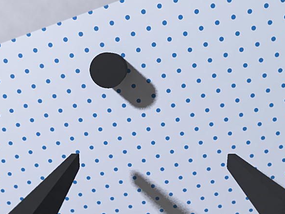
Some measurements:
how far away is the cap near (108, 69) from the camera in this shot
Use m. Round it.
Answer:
0.17m.
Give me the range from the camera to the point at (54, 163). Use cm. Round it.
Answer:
21cm.
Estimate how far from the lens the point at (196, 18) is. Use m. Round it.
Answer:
0.18m.
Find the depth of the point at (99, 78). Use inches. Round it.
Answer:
7in.
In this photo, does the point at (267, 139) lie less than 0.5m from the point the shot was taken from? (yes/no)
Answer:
Yes.
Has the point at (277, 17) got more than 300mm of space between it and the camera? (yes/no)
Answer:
No.
